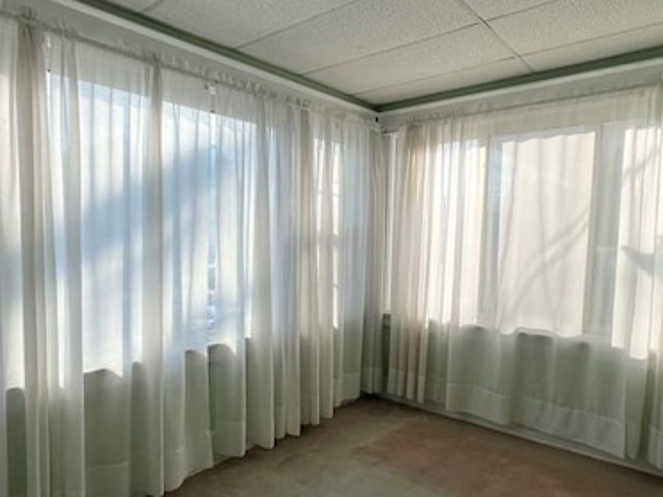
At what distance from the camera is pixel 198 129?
2.45m

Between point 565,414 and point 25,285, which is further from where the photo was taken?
point 565,414

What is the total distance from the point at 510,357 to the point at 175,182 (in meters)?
2.59

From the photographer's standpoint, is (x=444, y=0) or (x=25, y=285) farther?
(x=444, y=0)

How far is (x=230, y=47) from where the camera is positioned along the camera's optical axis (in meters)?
2.63

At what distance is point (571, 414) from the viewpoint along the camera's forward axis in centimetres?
330

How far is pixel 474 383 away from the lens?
360cm

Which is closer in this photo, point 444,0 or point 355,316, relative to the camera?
point 444,0

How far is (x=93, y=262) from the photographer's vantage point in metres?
1.96

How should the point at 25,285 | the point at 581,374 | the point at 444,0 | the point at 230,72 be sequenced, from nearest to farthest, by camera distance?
the point at 25,285 → the point at 444,0 → the point at 230,72 → the point at 581,374

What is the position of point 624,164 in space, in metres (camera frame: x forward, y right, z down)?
(3.14, 1.69, -0.49)

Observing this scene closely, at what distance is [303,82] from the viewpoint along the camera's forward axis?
3.23 m

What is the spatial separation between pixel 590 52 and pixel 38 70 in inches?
118

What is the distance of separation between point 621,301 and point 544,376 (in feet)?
2.23

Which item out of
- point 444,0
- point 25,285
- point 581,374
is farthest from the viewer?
point 581,374

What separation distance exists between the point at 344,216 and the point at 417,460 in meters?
1.75

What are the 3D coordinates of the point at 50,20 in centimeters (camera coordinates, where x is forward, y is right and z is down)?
(181, -122, -99)

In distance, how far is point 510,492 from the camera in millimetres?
2715

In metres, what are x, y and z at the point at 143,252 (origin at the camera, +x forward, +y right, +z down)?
(2.16, -0.97, 0.02)

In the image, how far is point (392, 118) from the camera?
3.95 meters

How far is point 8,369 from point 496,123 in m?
3.34

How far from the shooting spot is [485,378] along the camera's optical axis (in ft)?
11.6

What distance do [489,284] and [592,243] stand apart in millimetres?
650
